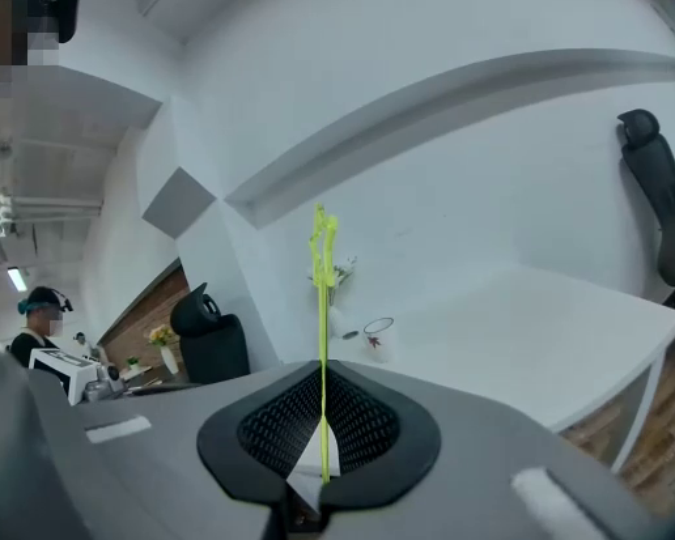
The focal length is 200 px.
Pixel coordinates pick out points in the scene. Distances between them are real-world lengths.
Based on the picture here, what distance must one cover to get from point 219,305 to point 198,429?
89.8cm

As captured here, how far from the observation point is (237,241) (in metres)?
0.749

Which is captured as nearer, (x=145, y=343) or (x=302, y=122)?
(x=302, y=122)

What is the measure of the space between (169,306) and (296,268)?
1259 mm

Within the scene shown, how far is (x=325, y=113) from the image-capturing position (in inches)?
22.57

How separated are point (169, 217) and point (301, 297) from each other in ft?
2.471

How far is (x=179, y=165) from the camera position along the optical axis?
574mm

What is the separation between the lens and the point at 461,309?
22.06 inches

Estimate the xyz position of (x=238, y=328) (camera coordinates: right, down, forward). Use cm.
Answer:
(-30.1, 18.3, 55.1)

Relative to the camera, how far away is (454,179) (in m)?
0.635

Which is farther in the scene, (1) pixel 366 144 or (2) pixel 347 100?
(1) pixel 366 144

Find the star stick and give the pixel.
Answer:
(323, 313)

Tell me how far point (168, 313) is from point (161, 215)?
3.295 ft

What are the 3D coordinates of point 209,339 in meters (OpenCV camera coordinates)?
(-0.466, 0.260, 0.625)

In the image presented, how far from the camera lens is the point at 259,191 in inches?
32.71

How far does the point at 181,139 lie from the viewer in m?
0.598

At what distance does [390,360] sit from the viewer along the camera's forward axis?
46.1 centimetres
